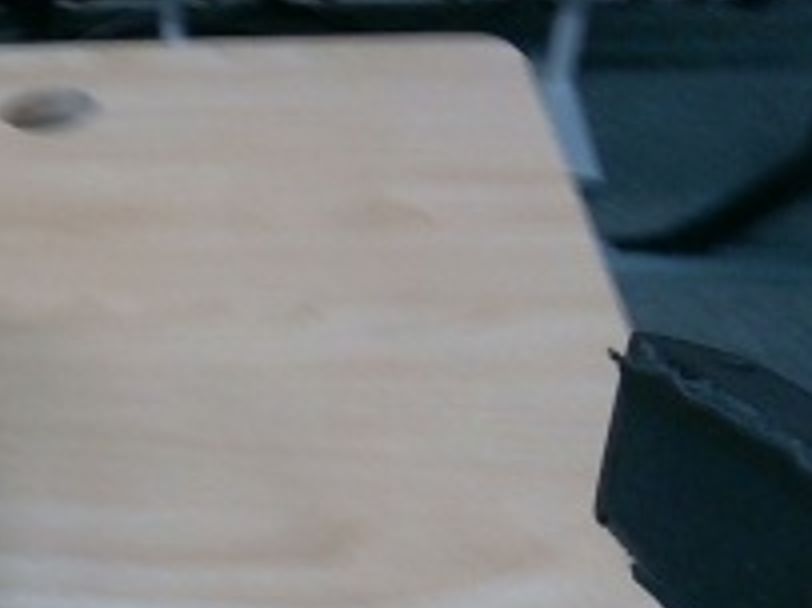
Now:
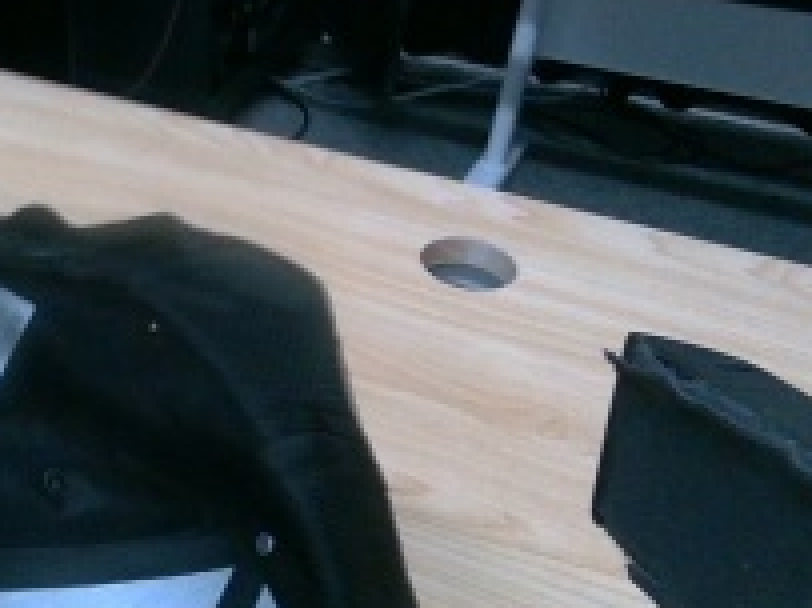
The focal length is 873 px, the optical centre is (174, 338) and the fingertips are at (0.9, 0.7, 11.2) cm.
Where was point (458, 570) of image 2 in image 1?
[42, 359]
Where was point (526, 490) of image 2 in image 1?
[99, 277]
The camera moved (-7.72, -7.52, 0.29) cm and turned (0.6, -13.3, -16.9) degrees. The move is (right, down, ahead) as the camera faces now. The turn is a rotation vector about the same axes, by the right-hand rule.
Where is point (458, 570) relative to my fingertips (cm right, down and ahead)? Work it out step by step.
Same point in image 1: (42, 359)
Lens distortion: small
Without the rotation = (42, 359) rotated by (-0.6, 13.3, 16.9) degrees = (241, 359)
Shift in x = 241 - 458 = -217 px
Pixels from centre = 241 - 174 = 67 px
Depth = (focal length * move right - pixels from centre * move ahead) / shift = (873 * (-7.72) - 67 * 0.29) / (-217) = (-6739.56 - 19.43) / (-217) = -6758.99 / (-217) = 31.1 cm
Right of the camera = (x - centre x) * depth / focal length = (458 - 174) * 31.1 / 873 = 10.1 cm
Down from the camera = (y - centre y) * depth / focal length = (570 - 338) * 31.1 / 873 = 8.3 cm
Offset = (right, down, depth) - fingertips = (10.1, 8.3, 31.1) - (0.9, 0.7, 11.2) = (9.2, 7.6, 19.9) cm
If I closed now, would that point be between the fingertips? no
